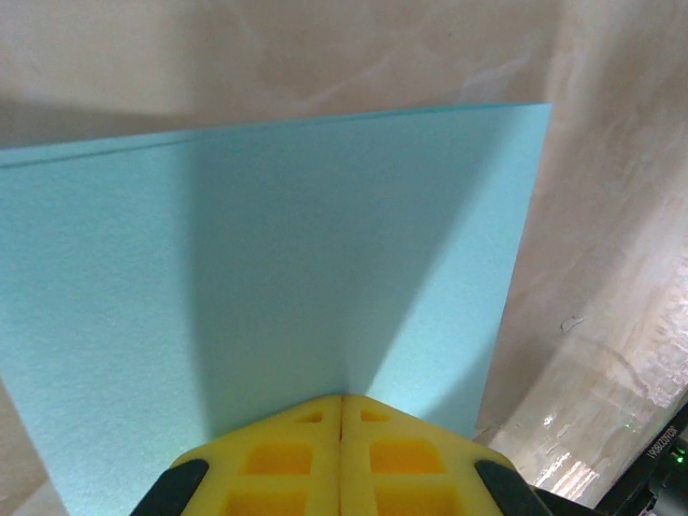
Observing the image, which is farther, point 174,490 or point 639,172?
point 639,172

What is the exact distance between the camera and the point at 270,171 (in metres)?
0.06

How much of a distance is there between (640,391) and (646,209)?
15.7cm

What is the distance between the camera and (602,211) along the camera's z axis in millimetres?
133

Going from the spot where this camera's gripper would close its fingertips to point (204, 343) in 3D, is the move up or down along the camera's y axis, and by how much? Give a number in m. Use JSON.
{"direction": "up", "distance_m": 0.021}

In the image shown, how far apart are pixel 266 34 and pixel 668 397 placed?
38.8cm

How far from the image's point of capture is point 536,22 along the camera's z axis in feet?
0.28

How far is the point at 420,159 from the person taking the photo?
7.8 cm

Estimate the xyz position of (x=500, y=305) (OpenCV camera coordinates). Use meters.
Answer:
(0.045, 0.012, 0.115)

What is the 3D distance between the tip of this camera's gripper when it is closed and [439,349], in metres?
0.03

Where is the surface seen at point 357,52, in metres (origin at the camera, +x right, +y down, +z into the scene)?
(0.003, -0.032, 0.064)

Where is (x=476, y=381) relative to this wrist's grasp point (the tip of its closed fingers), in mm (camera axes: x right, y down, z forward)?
(40, 1, 30)

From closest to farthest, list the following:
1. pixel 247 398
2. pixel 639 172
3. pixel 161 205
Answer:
pixel 161 205
pixel 247 398
pixel 639 172

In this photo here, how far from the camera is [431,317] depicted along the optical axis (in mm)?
99

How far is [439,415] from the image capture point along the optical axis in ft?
0.39

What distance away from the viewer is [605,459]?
27.0cm

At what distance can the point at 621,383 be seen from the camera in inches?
8.80

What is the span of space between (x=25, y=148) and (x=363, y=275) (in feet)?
0.18

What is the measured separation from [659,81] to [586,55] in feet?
0.15

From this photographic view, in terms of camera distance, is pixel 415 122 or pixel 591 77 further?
pixel 591 77

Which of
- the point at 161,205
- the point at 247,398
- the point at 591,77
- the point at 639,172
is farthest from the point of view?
the point at 639,172

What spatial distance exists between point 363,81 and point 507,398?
0.12 meters

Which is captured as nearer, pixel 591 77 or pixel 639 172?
pixel 591 77

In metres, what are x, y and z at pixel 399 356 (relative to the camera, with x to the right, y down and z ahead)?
(0.014, 0.022, 0.098)

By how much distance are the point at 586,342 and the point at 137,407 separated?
0.17 meters

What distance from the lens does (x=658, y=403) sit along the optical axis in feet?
0.98

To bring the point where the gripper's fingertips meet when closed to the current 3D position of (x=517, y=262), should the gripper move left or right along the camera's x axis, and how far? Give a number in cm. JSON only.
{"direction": "right", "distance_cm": 4.8}
